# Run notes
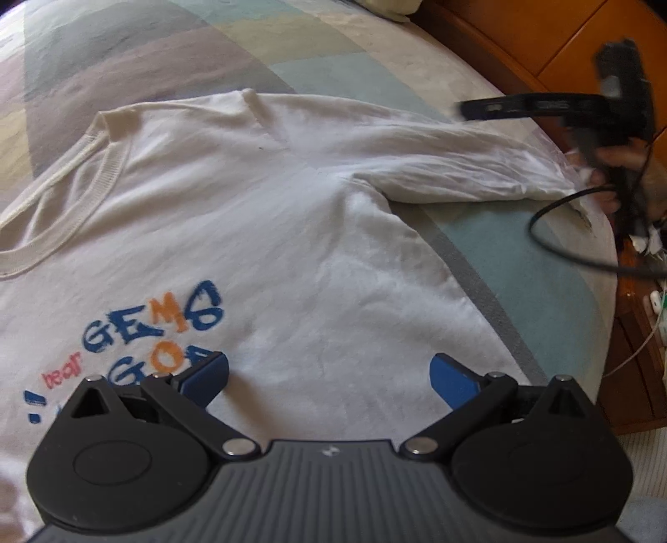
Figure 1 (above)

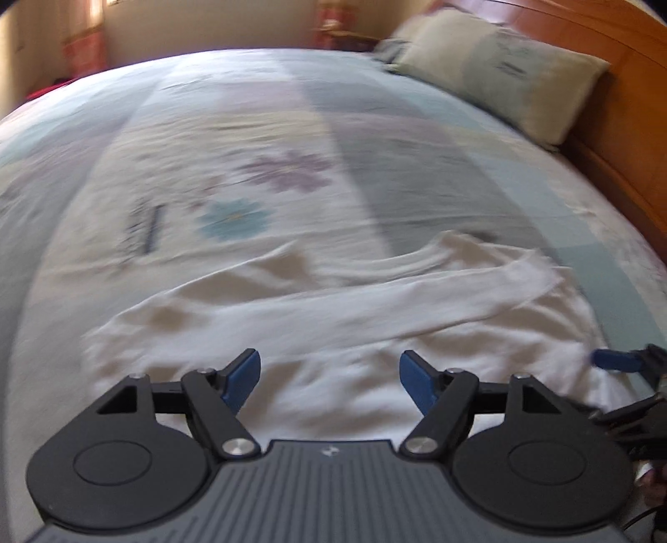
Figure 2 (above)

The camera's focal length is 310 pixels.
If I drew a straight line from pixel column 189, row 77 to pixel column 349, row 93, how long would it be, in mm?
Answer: 430 millimeters
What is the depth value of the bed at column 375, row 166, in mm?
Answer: 377 millimeters
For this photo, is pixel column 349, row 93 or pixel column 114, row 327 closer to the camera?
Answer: Pixel column 114, row 327
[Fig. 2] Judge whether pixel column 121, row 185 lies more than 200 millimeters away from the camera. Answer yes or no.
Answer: Yes
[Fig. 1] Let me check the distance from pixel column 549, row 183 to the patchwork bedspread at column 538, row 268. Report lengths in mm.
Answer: 198 millimeters
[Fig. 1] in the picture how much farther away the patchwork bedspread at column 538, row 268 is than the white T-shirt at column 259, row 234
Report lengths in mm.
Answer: 90 millimeters
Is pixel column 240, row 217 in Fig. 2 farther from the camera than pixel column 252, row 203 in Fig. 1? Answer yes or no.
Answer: Yes
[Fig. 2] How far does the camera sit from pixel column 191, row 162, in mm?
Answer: 341 millimeters
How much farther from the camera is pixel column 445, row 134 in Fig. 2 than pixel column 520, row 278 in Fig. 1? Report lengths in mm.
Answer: 254 millimeters
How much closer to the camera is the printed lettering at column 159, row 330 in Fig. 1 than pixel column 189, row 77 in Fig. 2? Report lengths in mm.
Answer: 483 millimeters
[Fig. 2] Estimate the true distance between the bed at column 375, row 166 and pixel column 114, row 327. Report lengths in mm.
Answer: 341 millimeters
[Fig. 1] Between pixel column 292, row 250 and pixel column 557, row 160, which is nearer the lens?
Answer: Pixel column 292, row 250
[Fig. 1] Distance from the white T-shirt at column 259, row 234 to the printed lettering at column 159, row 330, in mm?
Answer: 81 millimeters
